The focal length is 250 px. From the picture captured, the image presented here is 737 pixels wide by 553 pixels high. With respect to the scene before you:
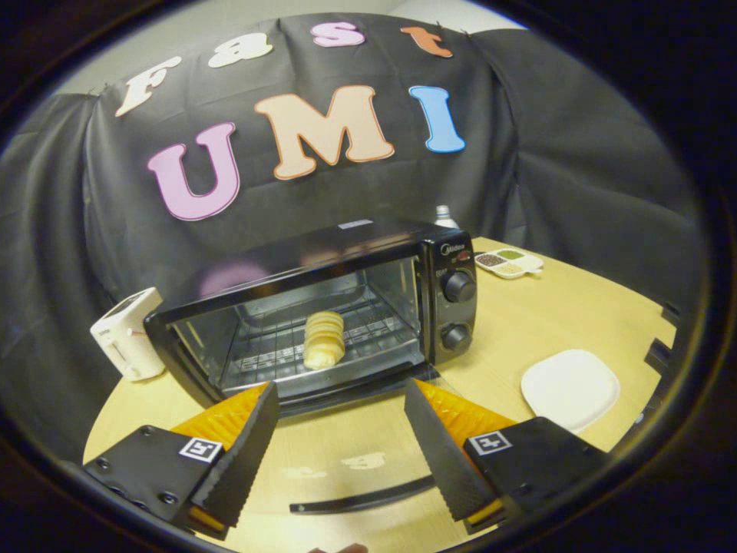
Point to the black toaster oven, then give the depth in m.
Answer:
[383,253], 0.207 m

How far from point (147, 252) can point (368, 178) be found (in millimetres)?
738

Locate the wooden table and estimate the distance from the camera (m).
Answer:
(537, 322), 0.345 m

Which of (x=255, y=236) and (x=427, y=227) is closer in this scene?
(x=427, y=227)

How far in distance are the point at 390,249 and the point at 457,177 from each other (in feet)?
2.323

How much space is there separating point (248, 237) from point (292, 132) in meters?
0.366

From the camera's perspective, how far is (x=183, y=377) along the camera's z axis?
17.4cm

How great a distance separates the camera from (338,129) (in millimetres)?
588

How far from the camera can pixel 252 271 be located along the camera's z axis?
0.701 feet

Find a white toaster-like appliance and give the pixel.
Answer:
(126,335)

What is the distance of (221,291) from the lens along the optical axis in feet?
0.577

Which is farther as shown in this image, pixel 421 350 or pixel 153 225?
pixel 153 225

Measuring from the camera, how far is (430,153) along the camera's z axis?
695mm

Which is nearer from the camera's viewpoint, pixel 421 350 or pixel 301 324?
pixel 421 350

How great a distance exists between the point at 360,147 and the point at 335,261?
0.592 meters

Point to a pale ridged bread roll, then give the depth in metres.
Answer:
[324, 339], 0.250 metres

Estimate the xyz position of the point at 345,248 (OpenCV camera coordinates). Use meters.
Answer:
(-0.022, -0.030, 0.233)

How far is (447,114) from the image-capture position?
65.2 cm

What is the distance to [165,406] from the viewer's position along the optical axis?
255mm

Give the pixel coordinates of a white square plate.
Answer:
[570,388]

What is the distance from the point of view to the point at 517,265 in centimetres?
53.0

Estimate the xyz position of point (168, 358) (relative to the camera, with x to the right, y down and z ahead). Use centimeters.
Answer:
(-18.1, 8.5, 16.4)
